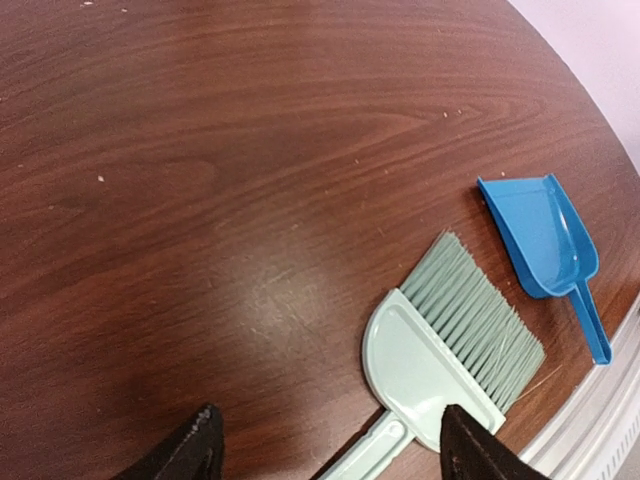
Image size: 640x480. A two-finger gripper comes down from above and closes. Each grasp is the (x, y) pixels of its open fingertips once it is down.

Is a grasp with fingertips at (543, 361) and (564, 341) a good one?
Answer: No

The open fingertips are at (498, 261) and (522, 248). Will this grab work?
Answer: Yes

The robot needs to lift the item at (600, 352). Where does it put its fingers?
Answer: [[565, 274], [588, 371]]

